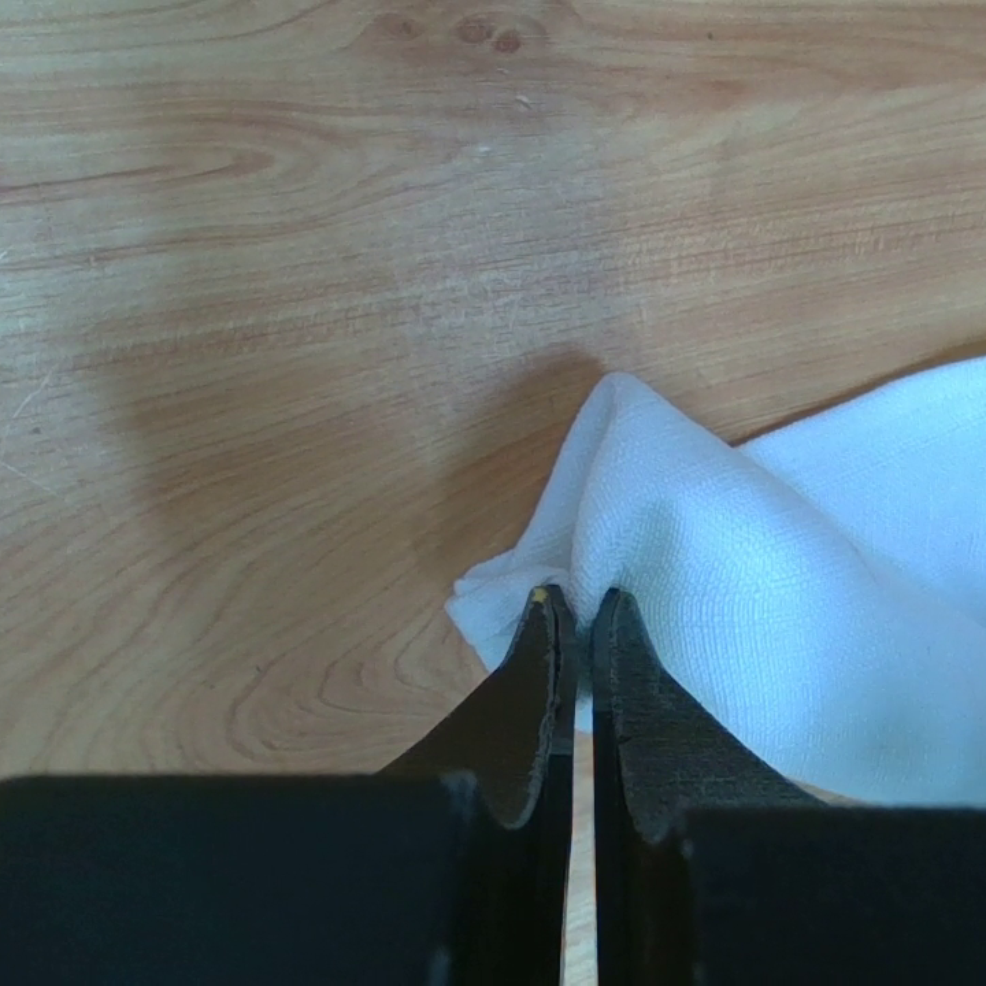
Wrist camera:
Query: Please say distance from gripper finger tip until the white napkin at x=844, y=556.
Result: approx. 5.6 cm
